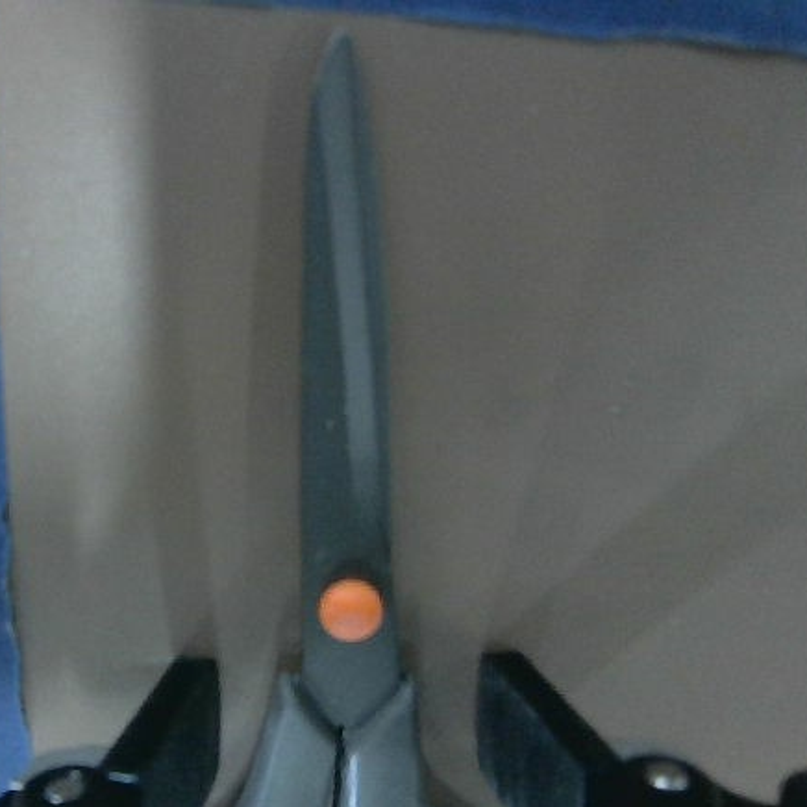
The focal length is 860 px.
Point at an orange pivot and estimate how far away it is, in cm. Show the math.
Location: (352, 602)
Edges: (319, 609), (384, 609)
Size in the image = 384 − 319 = 65 px
True size ≈ 1.0 cm
Depth = focal length × true size / size in the image = 860 × 1.0 / 65 = 13.2 cm
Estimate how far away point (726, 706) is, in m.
0.153
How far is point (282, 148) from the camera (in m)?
0.114
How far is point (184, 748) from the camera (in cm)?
13.0
